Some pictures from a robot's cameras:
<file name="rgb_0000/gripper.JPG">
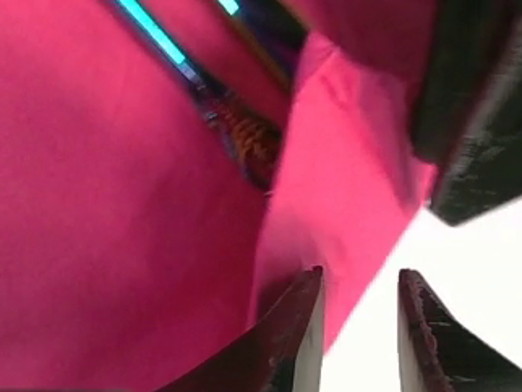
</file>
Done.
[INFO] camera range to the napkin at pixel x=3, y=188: 13.8 cm
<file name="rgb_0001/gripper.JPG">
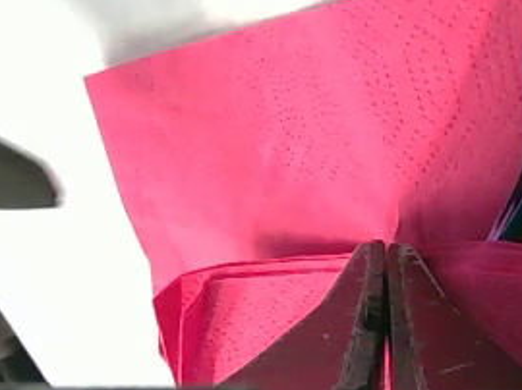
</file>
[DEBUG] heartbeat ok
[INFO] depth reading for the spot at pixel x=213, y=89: 18.5 cm
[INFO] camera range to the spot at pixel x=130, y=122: 21.7 cm
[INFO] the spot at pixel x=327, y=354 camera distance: 9.1 cm
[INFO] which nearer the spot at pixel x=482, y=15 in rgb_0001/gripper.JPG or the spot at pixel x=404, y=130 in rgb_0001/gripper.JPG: The spot at pixel x=482, y=15 in rgb_0001/gripper.JPG
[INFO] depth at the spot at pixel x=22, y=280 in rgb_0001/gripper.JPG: 36.0 cm
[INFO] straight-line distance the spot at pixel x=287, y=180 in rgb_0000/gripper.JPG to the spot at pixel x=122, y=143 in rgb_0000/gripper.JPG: 3.8 cm
